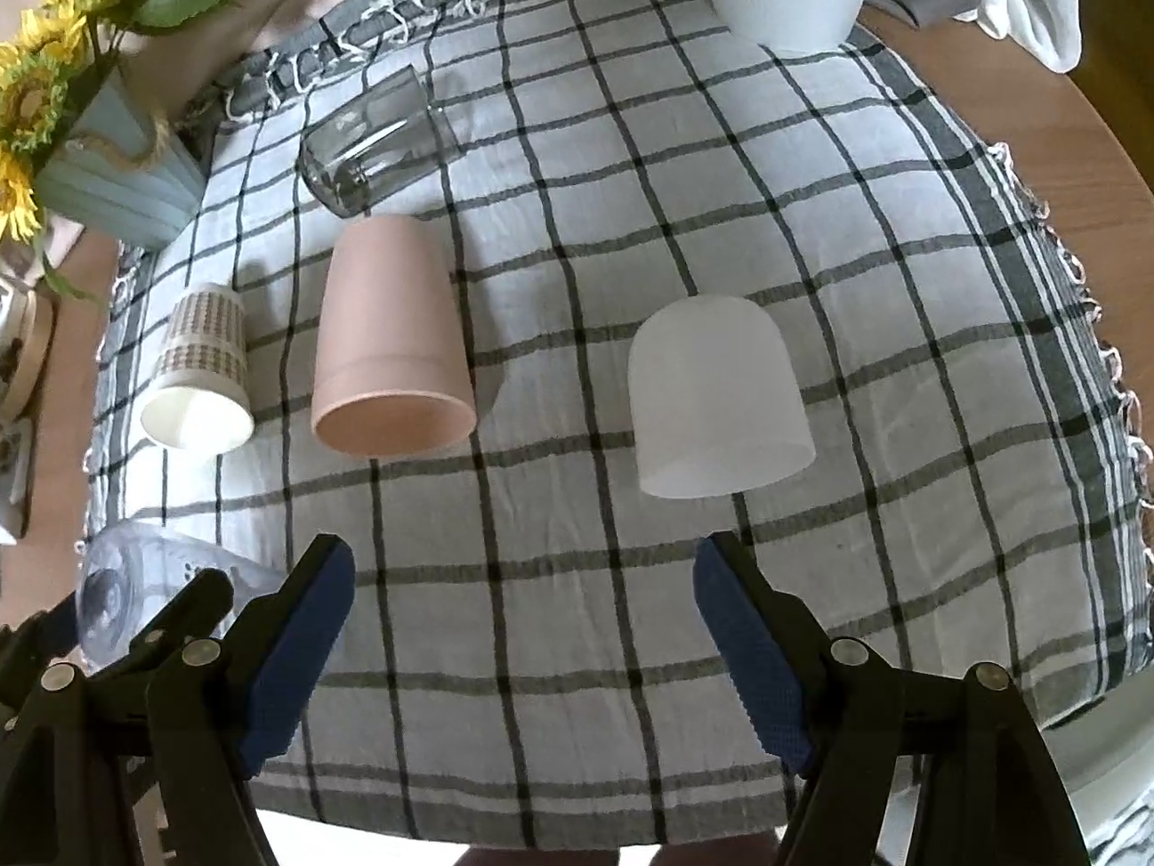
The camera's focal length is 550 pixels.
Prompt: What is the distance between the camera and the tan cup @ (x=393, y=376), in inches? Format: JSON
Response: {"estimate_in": 8.3}

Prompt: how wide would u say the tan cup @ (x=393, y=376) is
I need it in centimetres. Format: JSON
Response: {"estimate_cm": 6.5}

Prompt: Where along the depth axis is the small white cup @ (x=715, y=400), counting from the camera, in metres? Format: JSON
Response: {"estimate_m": 0.177}

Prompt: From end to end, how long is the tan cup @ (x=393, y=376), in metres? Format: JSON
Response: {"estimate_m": 0.118}

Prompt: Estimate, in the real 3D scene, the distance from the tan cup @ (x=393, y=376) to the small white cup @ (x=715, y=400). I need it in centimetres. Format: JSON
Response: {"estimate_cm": 12.1}

